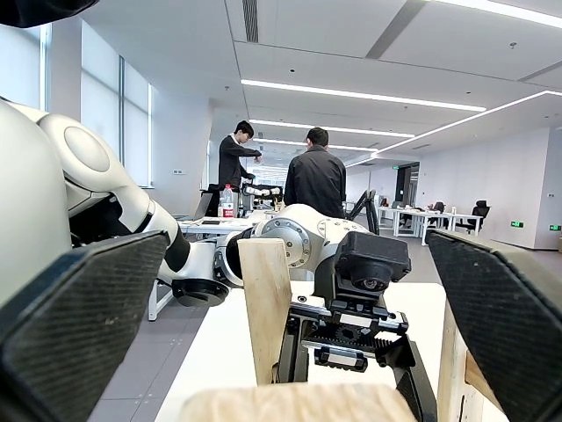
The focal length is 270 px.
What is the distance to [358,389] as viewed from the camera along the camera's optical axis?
2.44 inches

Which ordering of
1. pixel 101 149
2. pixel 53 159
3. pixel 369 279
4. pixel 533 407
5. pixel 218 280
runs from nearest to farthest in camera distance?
pixel 533 407 < pixel 369 279 < pixel 53 159 < pixel 101 149 < pixel 218 280

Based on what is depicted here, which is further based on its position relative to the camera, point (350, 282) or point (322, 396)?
point (350, 282)

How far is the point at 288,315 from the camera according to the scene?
0.17 metres

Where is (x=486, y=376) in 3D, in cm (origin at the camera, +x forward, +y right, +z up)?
(6.8, 5.0, -4.0)

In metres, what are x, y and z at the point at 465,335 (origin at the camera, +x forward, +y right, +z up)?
(0.077, 0.049, -0.032)

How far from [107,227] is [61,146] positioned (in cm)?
8.7

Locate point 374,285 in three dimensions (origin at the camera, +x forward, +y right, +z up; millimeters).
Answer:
(156, 48, -36)

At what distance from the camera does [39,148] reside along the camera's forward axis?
7.26 inches

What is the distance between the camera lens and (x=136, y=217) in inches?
11.23

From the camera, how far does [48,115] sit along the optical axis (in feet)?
0.71

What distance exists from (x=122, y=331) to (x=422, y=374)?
0.16 m

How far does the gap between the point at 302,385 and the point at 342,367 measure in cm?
14.1

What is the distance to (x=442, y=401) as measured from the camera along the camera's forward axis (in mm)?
262

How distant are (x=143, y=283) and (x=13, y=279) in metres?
0.15

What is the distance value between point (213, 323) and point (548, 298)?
0.59 metres

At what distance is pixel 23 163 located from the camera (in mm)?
169

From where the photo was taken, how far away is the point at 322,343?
0.18 meters

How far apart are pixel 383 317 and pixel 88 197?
0.867 ft

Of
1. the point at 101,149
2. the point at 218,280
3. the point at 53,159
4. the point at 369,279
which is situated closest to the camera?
the point at 369,279

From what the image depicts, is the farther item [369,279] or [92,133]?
[92,133]

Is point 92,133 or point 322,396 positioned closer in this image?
point 322,396

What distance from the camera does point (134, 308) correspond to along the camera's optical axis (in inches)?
3.03
